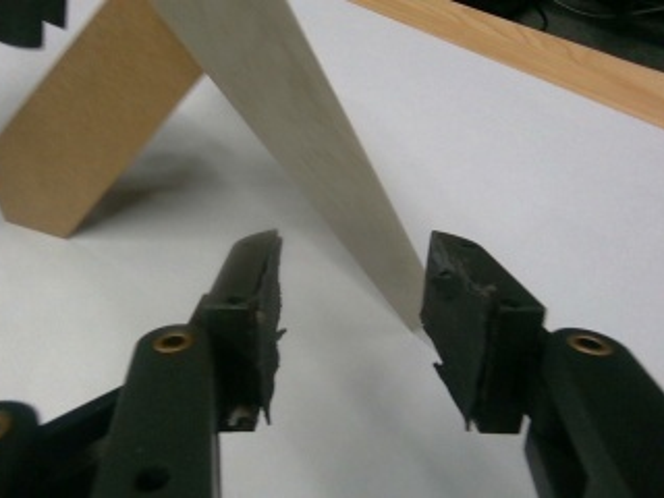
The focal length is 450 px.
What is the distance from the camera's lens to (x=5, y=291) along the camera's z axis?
0.758ft

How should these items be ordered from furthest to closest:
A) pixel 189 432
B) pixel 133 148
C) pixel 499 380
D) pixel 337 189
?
pixel 133 148 > pixel 337 189 > pixel 499 380 > pixel 189 432

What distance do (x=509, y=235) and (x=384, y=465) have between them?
5.38 inches

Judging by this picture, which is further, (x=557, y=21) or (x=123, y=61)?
(x=557, y=21)

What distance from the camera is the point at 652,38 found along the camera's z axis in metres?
1.52

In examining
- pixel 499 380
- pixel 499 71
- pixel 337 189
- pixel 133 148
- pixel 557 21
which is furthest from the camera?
pixel 557 21

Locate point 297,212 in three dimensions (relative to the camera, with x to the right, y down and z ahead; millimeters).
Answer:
(-20, -21, 259)

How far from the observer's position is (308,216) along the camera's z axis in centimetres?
25.7

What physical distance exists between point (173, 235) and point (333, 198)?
4.79 inches

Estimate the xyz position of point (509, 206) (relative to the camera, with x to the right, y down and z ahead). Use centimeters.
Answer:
(9.9, -2.4, 25.8)

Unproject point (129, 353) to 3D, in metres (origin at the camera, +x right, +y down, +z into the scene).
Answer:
(-0.096, 0.049, 0.208)

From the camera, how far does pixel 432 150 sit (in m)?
0.29

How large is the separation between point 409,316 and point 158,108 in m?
0.14

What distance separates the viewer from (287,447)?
0.595 feet

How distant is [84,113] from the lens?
0.664 feet

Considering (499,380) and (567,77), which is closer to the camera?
(499,380)

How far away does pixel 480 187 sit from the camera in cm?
26.8

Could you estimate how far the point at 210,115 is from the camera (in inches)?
12.60

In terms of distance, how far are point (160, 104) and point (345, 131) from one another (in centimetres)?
8.8

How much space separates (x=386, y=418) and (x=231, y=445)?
65 mm

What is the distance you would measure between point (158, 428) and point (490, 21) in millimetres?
472

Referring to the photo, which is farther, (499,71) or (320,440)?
(499,71)

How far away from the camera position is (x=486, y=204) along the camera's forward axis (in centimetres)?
25.9
